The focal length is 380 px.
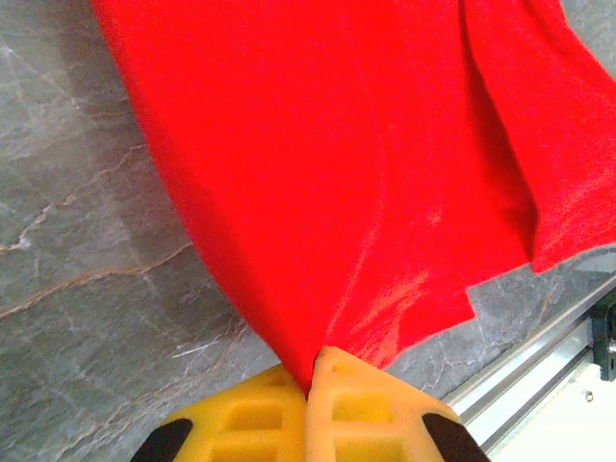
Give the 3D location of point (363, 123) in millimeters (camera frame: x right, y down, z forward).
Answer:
(24, -43, 149)

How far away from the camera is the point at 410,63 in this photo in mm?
169

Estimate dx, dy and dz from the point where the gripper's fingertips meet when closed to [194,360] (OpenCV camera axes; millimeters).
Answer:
(-37, 7, 30)

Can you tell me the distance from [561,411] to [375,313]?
229 millimetres

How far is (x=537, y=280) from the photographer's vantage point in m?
0.254

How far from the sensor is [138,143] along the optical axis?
0.362 feet

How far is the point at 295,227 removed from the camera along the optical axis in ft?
0.439

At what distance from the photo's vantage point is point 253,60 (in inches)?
4.98

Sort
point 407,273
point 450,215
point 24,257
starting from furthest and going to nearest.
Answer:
point 450,215
point 407,273
point 24,257

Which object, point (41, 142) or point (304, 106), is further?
point (304, 106)

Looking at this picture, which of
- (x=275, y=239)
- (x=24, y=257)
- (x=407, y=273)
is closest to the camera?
(x=24, y=257)

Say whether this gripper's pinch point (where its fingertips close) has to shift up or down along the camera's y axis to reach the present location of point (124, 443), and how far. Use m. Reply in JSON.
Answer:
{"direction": "down", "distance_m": 0.029}

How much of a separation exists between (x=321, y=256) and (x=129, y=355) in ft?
0.230

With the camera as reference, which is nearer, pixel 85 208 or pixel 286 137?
pixel 85 208

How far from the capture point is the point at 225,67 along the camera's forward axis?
0.397ft

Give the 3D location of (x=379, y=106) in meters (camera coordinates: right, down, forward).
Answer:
(0.032, -0.053, 0.158)

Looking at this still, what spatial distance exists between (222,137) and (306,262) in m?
0.051

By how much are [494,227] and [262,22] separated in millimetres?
159

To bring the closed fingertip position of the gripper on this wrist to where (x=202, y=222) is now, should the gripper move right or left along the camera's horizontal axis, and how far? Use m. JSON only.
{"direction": "left", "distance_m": 0.033}

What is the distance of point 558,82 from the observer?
0.711 ft

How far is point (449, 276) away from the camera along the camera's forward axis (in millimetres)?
191

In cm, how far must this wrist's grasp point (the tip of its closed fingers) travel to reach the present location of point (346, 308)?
5.3

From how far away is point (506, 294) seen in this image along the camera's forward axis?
0.232 meters

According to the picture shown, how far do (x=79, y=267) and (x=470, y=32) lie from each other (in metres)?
0.199

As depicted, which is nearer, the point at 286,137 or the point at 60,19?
the point at 60,19

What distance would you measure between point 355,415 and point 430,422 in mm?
16

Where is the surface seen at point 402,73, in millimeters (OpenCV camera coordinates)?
(44, -70, 166)
